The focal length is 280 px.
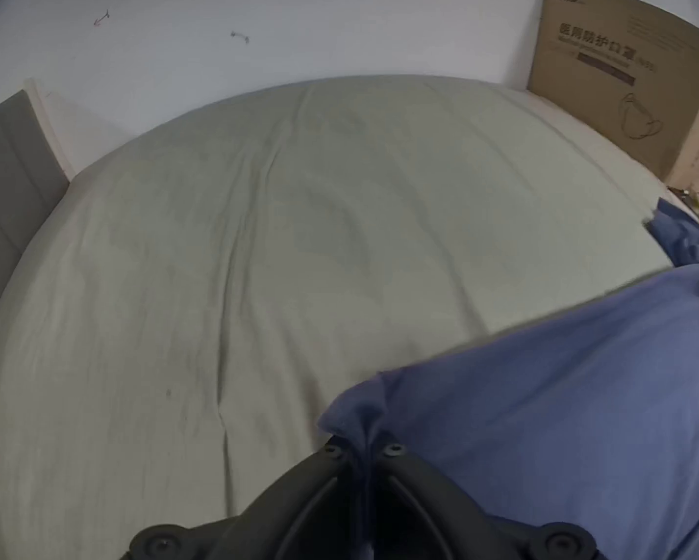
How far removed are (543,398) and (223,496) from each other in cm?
16.7

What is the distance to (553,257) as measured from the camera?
177 mm

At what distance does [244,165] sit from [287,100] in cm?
29.8

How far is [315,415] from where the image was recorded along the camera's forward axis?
0.390 feet

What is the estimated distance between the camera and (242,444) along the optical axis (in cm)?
11.0

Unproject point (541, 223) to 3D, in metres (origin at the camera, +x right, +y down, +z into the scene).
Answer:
(0.166, -0.055, 0.204)

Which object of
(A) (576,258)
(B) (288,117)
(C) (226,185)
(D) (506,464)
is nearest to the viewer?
(D) (506,464)

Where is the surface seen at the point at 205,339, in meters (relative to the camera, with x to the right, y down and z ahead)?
(-0.085, 0.033, 0.148)

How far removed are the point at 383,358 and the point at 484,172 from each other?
0.750 ft

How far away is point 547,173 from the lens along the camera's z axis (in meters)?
0.27

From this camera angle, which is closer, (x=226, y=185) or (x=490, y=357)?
(x=490, y=357)

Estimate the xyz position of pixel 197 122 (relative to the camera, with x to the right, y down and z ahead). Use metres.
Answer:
(-0.315, -0.338, 0.475)

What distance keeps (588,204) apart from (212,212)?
39.0 cm

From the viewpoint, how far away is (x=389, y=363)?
134mm

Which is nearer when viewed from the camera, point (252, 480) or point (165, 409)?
point (252, 480)

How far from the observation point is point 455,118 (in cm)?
37.5

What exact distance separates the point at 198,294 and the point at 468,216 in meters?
0.21

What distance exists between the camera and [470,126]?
1.149ft

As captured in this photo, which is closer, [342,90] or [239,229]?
[239,229]

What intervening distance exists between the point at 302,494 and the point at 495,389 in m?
0.10

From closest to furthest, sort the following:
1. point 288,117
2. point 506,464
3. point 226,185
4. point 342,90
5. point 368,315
point 506,464, point 368,315, point 226,185, point 288,117, point 342,90

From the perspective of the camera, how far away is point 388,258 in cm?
17.9

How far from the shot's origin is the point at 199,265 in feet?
0.62
